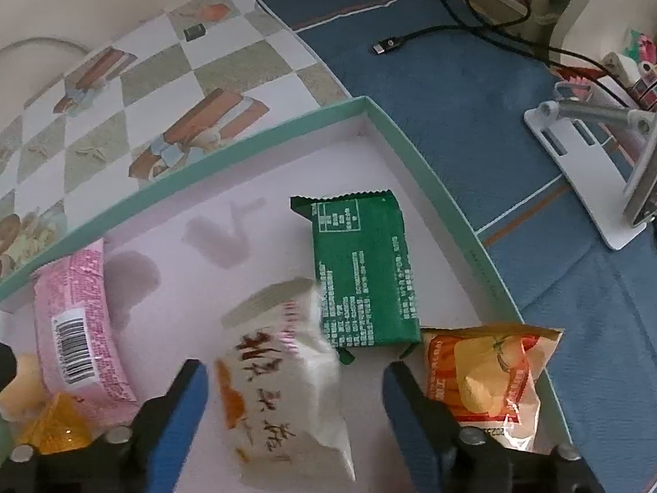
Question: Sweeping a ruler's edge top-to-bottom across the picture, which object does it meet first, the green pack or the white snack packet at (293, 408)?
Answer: The green pack

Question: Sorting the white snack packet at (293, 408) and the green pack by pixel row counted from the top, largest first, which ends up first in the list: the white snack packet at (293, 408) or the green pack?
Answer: The white snack packet

